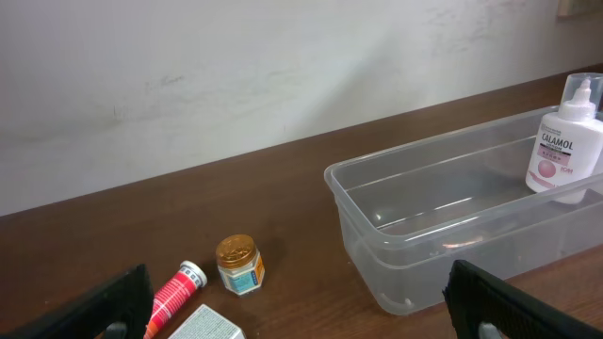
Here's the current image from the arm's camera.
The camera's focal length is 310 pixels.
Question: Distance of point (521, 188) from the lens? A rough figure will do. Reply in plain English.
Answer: That's 40 cm.

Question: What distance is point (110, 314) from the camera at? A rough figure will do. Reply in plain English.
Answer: Maybe 8 cm.

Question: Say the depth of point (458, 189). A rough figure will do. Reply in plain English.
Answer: Estimated at 38 cm.

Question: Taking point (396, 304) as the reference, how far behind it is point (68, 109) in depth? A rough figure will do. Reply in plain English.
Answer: I'd say 25 cm.

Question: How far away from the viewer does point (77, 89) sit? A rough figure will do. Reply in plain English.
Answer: Looks like 51 cm.

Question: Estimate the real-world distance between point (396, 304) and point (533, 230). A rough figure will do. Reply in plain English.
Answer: Looks like 13 cm.

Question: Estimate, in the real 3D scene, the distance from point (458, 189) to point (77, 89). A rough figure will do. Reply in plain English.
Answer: About 60 cm, straight-line.

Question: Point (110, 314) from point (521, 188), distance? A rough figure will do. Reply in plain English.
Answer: About 46 cm apart.

